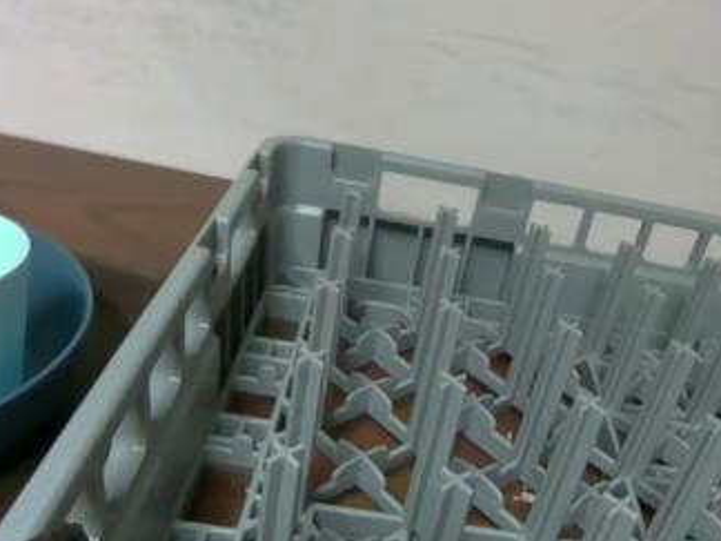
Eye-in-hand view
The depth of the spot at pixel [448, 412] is 10.6 in.
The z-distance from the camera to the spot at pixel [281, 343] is 15.7 in.
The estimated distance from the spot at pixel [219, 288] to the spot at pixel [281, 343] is 2.9 in.
